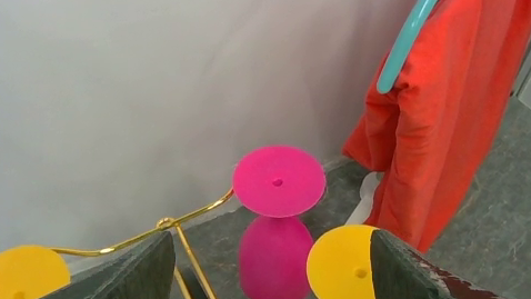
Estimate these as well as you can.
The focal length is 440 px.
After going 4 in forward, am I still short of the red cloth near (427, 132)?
Yes.

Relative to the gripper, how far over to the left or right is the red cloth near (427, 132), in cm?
right: 12.1

